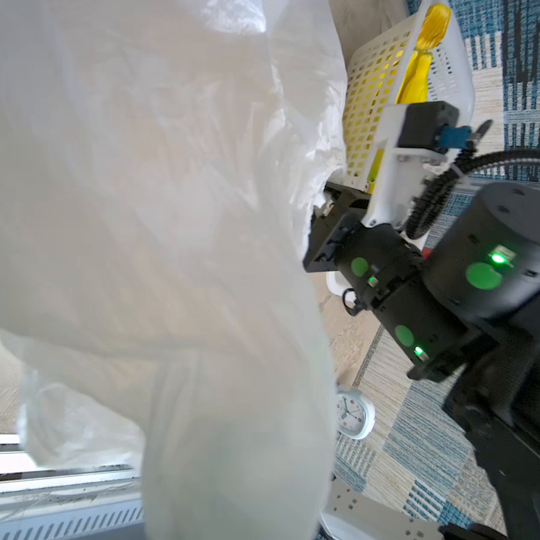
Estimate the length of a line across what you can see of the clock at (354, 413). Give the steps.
Physical size: about 11.3 cm
Edge pixels: (354, 439), (356, 388)
Size in the image = sqrt((356 - 354)^2 + (439 - 388)^2) = 51 px
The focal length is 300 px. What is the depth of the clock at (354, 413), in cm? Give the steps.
Distance = focal length * physical size / size in the image = 300 * 11.3 / 51 = 66.5 cm
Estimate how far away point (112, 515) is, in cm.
38.2
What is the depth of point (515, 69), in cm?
53.9
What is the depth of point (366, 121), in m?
0.405
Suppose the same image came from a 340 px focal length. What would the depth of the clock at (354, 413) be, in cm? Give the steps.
Distance = focal length * physical size / size in the image = 340 * 11.3 / 51 = 75.3 cm
